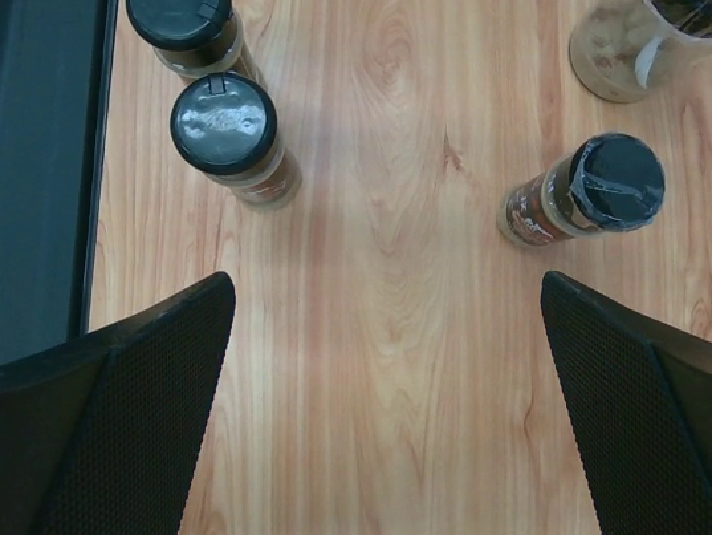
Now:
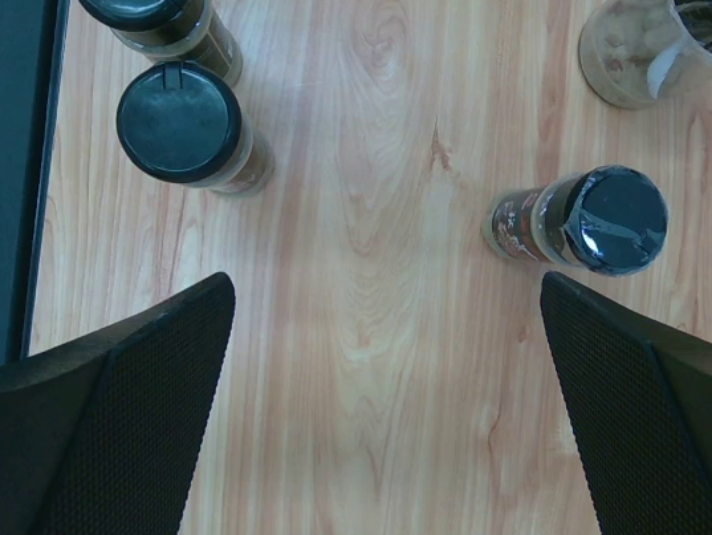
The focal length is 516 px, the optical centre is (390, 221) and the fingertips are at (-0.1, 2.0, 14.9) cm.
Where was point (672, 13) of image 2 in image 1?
[647, 4]
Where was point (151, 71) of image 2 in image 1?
[199, 81]
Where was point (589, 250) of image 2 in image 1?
[596, 208]
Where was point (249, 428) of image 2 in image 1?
[293, 427]
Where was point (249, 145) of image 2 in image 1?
[283, 146]
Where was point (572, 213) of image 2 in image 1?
[576, 175]
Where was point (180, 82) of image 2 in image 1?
[224, 88]
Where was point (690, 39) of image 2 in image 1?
[666, 24]
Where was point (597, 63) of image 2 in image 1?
[587, 62]
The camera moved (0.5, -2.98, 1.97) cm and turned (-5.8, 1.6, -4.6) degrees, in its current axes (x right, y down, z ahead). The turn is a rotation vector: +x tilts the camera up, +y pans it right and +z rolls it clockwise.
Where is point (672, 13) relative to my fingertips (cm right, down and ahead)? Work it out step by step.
Match in image 1: (647, 4)
Lens distortion: small
Without the rotation = (647, 4) rotated by (5.8, -1.6, 4.6) degrees = (660, -35)
Disparity in y = -35 - 13 = -48 px
Pixels from centre = -35 - 221 = -256 px
Depth = (focal length × move down - pixels from centre × move ahead) / disparity = (516 × (-2.98) - (-256) × 1.97) / (-48) = (-1537.68 - (-504.32)) / (-48) = -1033.36 / (-48) = 21.5 cm
Right of the camera ≈ 12.0 cm
Down from the camera ≈ -8.8 cm
From the fingertips = (right, down, depth) - fingertips = (12.0, -8.8, 21.5) - (-0.1, 2.0, 14.9) = (12.1, -10.8, 6.6) cm
If I closed now, would that point be between the fingertips? no
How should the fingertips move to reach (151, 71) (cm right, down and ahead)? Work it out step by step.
Match in image 1: (199, 81)
Lens distortion: small
Without the rotation = (199, 81) rotated by (5.8, -1.6, 4.6) degrees = (190, 5)
Disparity in y = 5 - 71 = -66 px
Pixels from centre = 5 - 221 = -216 px
Depth = (focal length × move down - pixels from centre × move ahead) / disparity = (516 × (-2.98) - (-216) × 1.97) / (-66) = (-1537.68 - (-425.52)) / (-66) = -1112.16 / (-66) = 16.9 cm
Right of the camera ≈ -7.9 cm
Down from the camera ≈ -5.0 cm
From the fingertips = (right, down, depth) - fingertips = (-7.9, -5.0, 16.9) - (-0.1, 2.0, 14.9) = (-7.8, -7.0, 2.0) cm
If I closed now, would that point be between the fingertips? no
